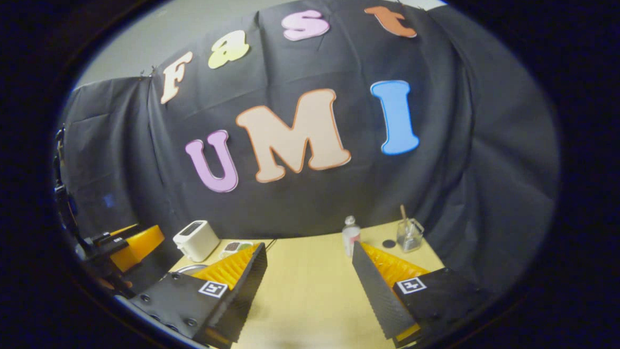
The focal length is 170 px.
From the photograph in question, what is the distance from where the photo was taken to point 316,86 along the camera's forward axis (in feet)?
1.856

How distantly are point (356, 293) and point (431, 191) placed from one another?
58.7 centimetres

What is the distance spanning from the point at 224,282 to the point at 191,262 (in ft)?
2.965

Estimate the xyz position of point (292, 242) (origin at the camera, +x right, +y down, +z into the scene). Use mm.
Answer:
(-82, 364, 743)

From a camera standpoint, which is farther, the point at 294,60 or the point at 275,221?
the point at 275,221

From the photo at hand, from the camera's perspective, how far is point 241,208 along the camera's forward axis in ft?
2.476

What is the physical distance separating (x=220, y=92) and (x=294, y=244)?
2.791 feet

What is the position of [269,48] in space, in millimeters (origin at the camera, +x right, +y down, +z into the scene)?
(-173, -612, 525)

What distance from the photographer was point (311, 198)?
0.700 m

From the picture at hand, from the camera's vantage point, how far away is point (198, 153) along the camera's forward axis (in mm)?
698

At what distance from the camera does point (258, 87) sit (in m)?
0.582

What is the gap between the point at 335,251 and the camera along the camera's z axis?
62.1 centimetres

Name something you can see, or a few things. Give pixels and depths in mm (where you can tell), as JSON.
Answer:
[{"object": "glass holder", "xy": [409, 234]}, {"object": "small bottle", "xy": [350, 235], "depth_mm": 512}, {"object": "wooden table", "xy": [312, 286], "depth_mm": 453}]

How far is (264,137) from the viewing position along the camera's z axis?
634mm

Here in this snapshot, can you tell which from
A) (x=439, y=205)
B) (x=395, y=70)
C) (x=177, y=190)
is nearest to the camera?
(x=395, y=70)

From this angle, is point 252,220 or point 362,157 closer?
point 362,157

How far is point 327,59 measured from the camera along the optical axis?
0.526 m

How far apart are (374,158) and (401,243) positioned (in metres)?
0.388
